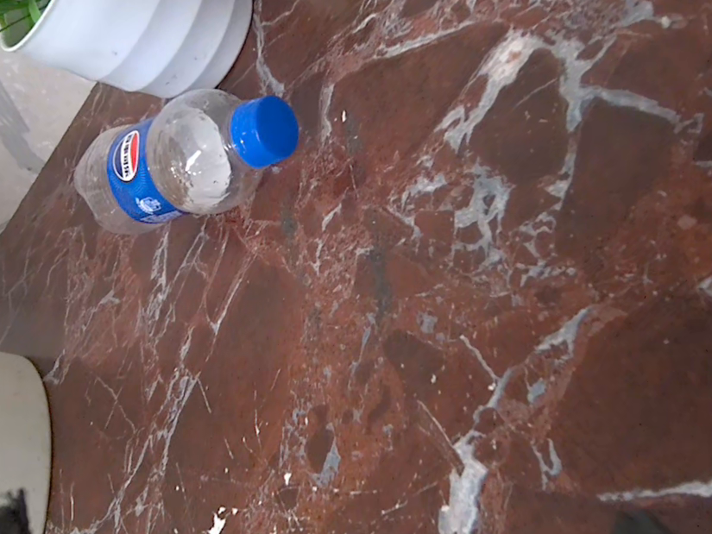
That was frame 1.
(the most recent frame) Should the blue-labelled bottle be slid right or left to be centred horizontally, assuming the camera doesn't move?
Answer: Right
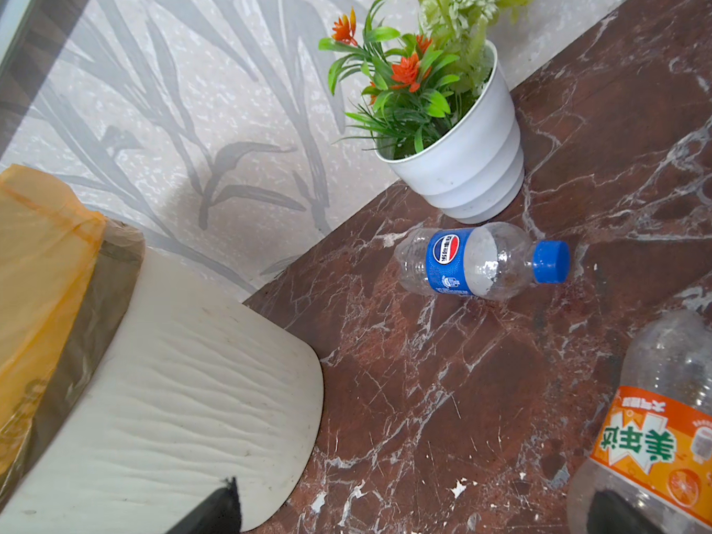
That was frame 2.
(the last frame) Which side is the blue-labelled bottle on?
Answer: Right
